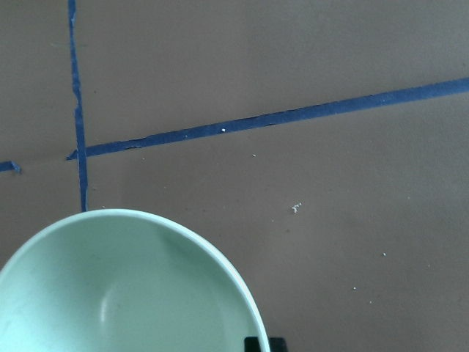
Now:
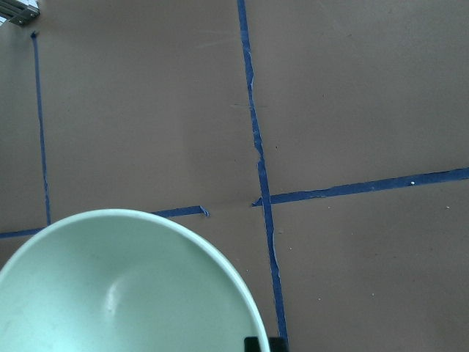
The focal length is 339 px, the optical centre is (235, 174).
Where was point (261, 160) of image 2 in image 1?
[78, 106]
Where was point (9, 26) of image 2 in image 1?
out of view
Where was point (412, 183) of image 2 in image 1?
[223, 130]
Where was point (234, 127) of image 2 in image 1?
[52, 69]
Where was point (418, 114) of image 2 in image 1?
[232, 56]
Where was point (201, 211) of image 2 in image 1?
[12, 167]
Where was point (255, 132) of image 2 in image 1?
[74, 74]
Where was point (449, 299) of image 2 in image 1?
[252, 254]
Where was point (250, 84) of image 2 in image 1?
[71, 20]
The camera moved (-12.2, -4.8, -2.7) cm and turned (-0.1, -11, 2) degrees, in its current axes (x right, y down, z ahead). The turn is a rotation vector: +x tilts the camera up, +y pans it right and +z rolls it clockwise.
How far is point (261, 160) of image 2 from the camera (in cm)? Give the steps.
In image 1: (78, 106)
Lens distortion: small
With the camera's turn undone = (78, 106) rotated by (0.1, 11, -2) degrees = (149, 114)
Shift in x = 149 − 261 = -112 px
Pixels from centre = 149 − 235 = -86 px
Depth = (focal length × move right − pixels from centre × move ahead) / shift = (339 × (-12.2) − (-86) × (-2.7)) / (-112) = (-4135.8 − 232.2) / (-112) = -4368 / (-112) = 39.0 cm
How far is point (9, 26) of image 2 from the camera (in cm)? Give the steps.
In image 1: out of view, so can't triangulate
Depth ≈ 63.9 cm
